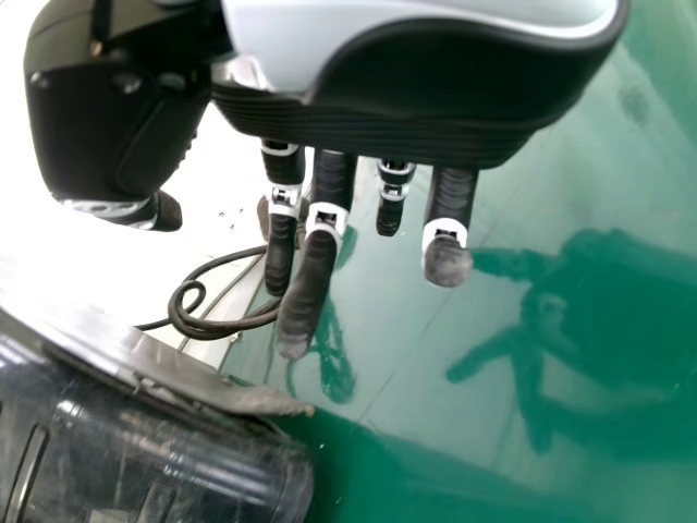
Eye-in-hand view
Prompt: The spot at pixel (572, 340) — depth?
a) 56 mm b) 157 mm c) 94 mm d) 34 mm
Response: c

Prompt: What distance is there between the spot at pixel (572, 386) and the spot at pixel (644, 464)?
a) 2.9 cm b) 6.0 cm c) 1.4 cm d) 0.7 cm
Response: a

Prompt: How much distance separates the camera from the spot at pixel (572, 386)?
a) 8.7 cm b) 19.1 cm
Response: a

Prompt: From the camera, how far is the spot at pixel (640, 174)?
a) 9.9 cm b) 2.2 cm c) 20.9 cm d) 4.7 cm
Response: a

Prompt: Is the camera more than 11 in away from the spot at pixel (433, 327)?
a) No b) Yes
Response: a

